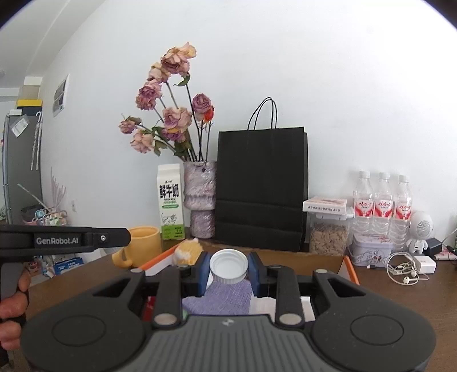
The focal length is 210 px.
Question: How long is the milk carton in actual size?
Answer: 23.5 cm

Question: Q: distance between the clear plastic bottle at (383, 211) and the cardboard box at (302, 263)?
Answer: 30.6 cm

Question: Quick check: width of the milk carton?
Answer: 7.4 cm

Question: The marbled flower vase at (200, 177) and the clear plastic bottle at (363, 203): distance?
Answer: 47.3 cm

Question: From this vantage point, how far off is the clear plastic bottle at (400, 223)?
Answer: 44.4 cm

